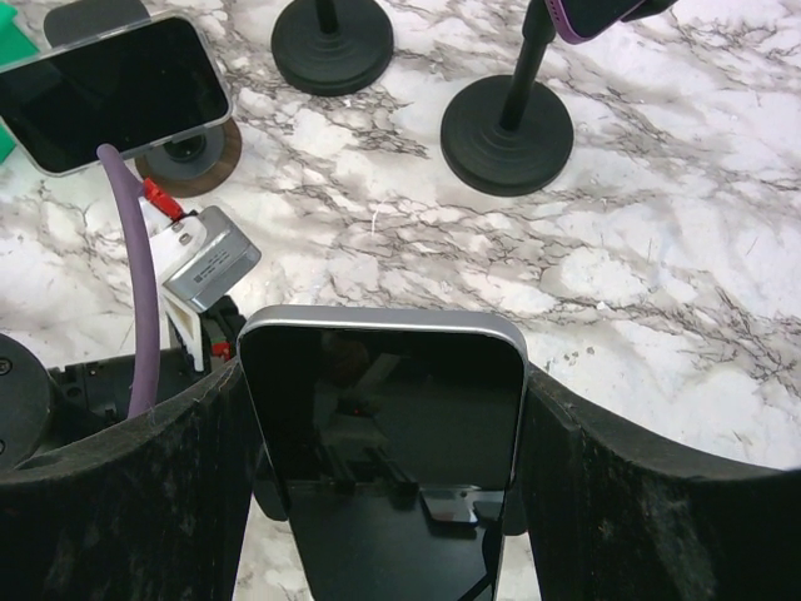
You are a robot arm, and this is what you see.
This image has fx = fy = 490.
Question: If you cut the picture in two and binned the half without the purple phone, which half, right or left, did you bin?
Answer: left

Question: Would turning the camera right reduce the error in centring the purple phone?
Answer: yes

